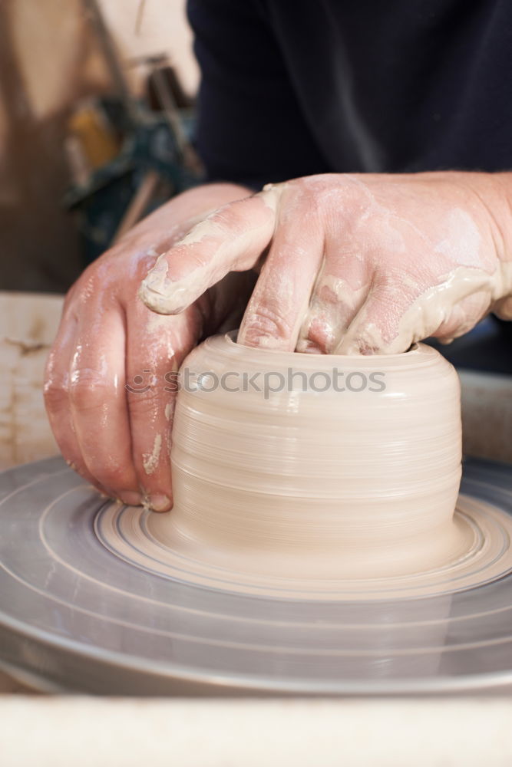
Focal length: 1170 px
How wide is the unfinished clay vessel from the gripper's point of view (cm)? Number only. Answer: 14.0
